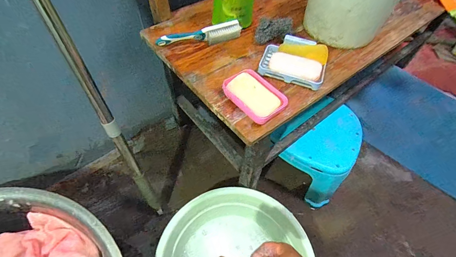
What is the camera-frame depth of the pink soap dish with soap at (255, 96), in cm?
45.6
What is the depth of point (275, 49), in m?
0.489
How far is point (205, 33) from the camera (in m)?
0.533
